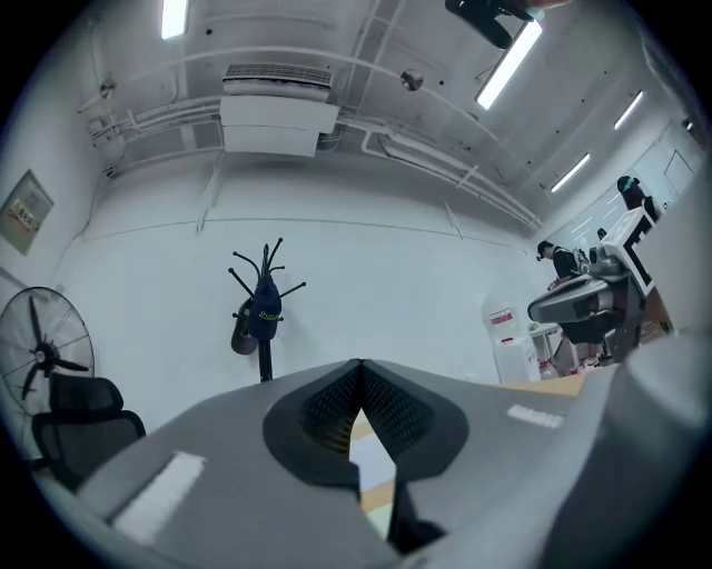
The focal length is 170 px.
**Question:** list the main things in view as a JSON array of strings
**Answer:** ["gripper jaws", "fan", "office chair", "coat rack", "dark blue cap", "wall poster", "air conditioning unit", "ceiling lights", "pipes", "people"]

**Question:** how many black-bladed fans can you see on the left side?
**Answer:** One

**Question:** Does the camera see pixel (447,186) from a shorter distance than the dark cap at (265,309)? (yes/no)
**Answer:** no

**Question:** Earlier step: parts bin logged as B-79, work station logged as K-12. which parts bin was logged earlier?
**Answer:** B-79

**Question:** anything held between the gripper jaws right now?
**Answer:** No, nothing held

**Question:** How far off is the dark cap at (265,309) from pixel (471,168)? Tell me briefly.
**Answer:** roughly 2.41 m

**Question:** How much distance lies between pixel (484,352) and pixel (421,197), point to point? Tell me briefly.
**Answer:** Estimated: 1.87 m.

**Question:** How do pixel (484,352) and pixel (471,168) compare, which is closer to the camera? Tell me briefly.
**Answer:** Pixel (484,352), I think.

